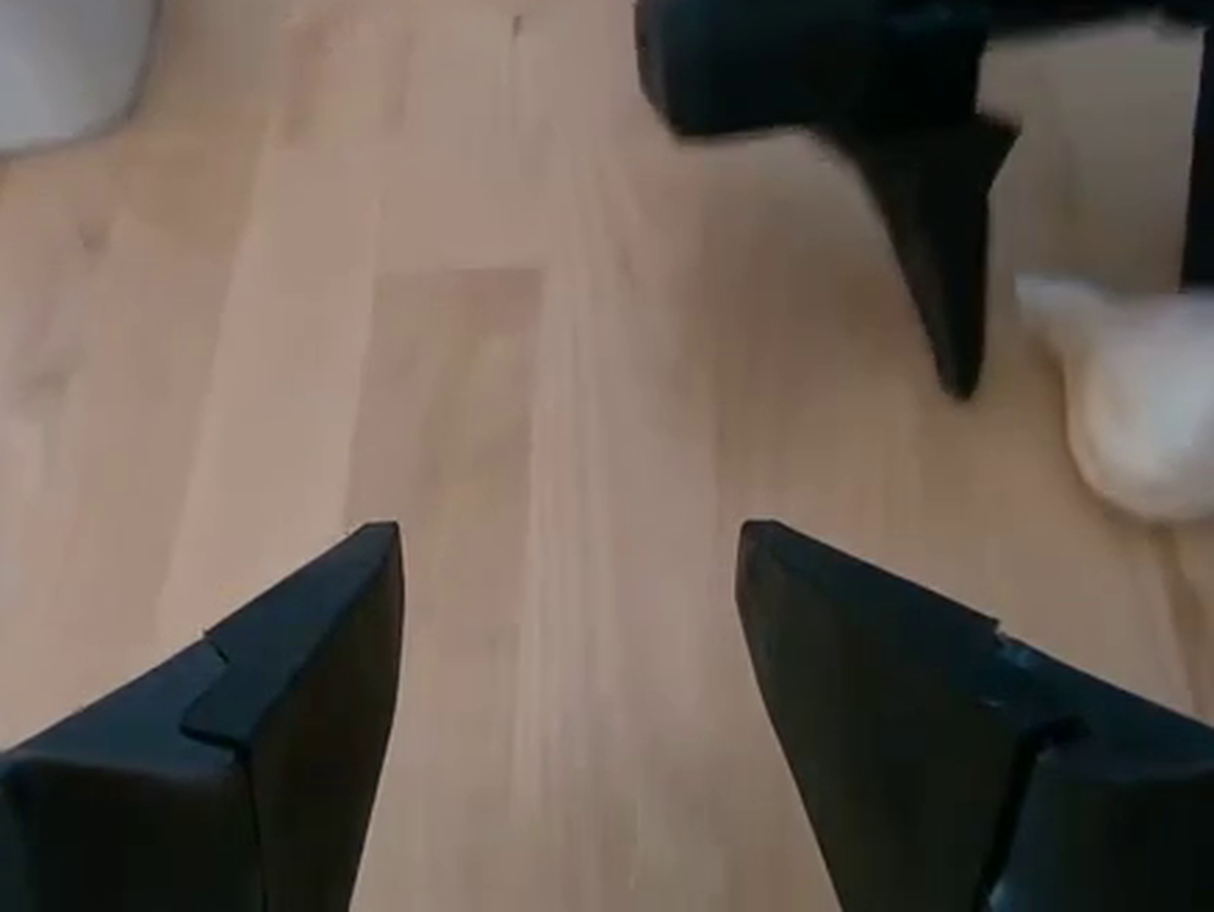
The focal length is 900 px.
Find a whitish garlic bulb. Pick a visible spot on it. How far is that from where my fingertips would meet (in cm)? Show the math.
Where the fingertips would meet: pixel (573, 579), depth: about 11.0 cm
Whitish garlic bulb: pixel (1198, 370), depth: about 17.8 cm
Ahead = object depth - fingertip depth = 17.8 - 11.0 = 6.8 cm
Right of the fingertips: about 13.2 cm
Down from the fingertips: about -2.9 cm
Straight-line distance = sqrt(ahead^2 + right^2 + down^2) = sqrt(6.8^2 + 13.2^2 + (-2.9)^2) = 15.1 cm
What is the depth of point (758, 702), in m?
0.196
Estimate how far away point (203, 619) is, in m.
0.229
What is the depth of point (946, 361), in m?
0.210
